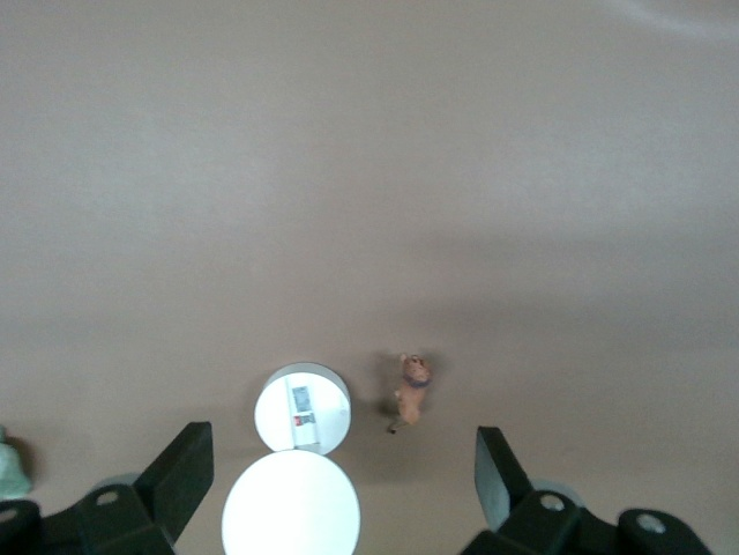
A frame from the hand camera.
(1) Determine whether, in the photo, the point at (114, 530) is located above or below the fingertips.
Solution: below
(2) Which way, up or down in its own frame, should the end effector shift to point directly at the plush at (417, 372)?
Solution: down
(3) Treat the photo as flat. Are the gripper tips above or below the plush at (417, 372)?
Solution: below
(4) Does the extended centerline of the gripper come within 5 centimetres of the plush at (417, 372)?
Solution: no
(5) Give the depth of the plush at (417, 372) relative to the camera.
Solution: 53.1 centimetres
